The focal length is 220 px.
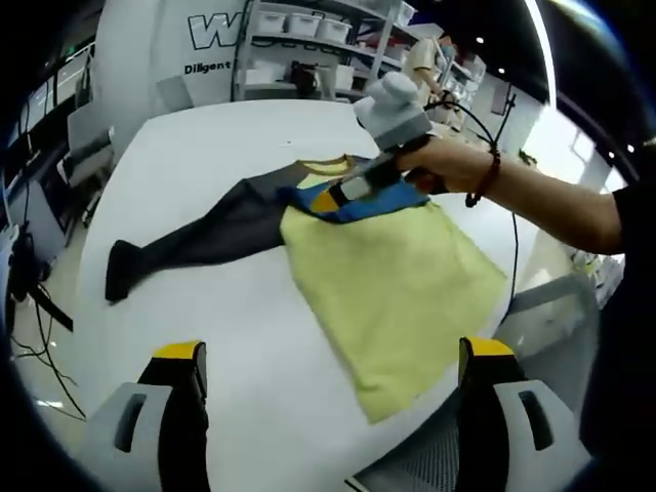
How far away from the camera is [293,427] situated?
0.455 ft

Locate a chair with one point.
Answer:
(87, 154)

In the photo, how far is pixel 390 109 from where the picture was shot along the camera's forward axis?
0.586 feet

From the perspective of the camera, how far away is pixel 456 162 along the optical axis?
184 mm

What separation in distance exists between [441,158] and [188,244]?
30.5cm

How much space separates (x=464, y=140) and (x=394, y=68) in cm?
224.7

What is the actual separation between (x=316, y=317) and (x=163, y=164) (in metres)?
0.46

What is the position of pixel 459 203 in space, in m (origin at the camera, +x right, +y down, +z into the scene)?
(0.326, -0.109, 0.485)

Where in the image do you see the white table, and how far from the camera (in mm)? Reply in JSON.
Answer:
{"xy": [206, 133], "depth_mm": 485}

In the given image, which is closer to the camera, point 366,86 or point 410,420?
point 410,420

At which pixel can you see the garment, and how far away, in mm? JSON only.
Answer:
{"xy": [396, 277], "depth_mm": 275}

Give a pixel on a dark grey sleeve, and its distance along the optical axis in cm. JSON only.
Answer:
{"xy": [194, 241], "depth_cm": 23.4}

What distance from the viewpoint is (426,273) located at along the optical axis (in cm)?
29.3

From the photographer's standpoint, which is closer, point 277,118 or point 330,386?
point 330,386

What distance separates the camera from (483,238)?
1.328ft

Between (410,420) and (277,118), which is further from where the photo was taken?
(277,118)

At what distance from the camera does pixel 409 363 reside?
0.653 ft

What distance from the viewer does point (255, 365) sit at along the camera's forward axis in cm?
17.2

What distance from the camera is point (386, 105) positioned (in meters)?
0.17

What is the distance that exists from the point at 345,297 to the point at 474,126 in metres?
5.09

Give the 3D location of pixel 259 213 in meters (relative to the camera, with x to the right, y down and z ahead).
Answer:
(-0.105, -0.046, 0.299)
